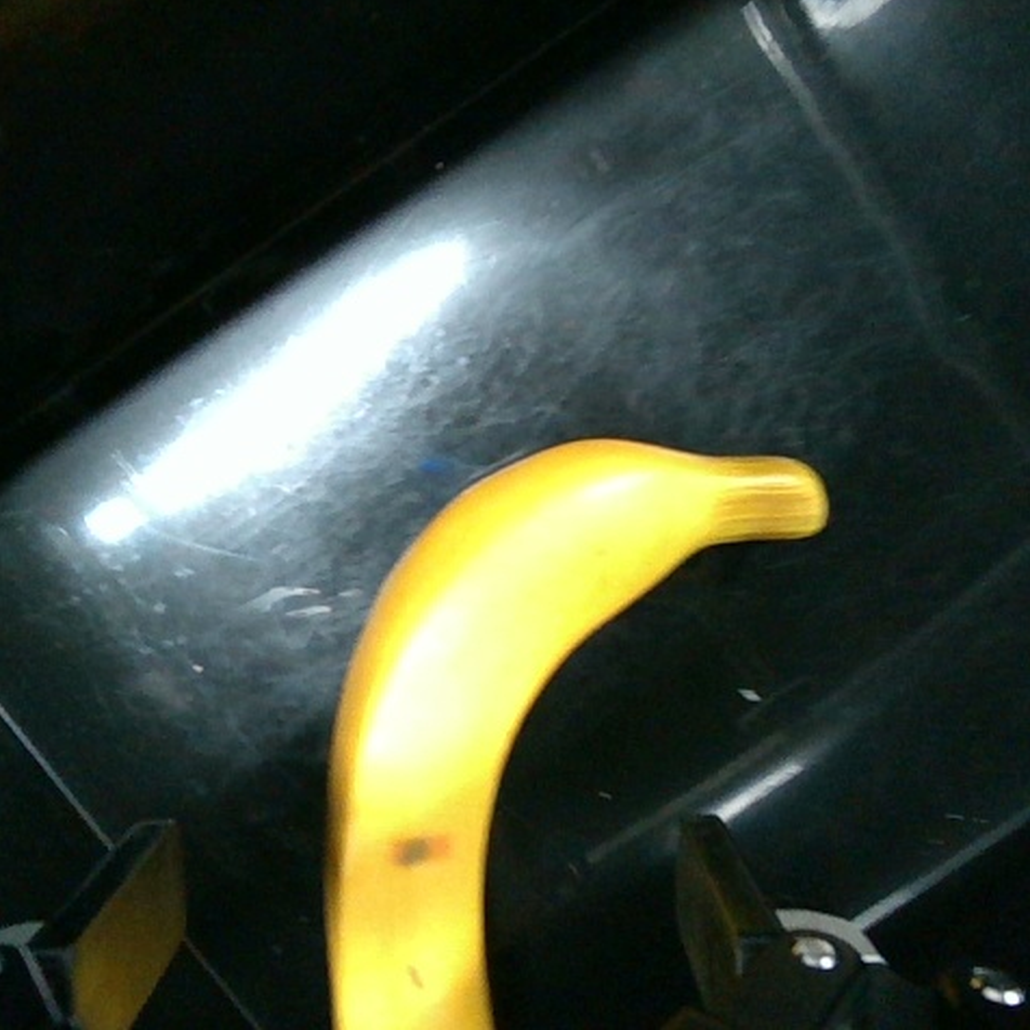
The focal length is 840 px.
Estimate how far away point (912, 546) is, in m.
0.20
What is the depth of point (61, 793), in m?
0.20
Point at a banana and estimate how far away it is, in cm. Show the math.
Pixel: (563, 537)
Edge pixels: (331, 966), (672, 451)
Apparent span = √((672 - 331)² + (966 - 451)²) = 618 px
Real span ≈ 12.3 cm
Distance from the camera = focal length × real span / apparent span = 840 × 12.3 / 618 = 16.7 cm
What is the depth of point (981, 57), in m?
0.19
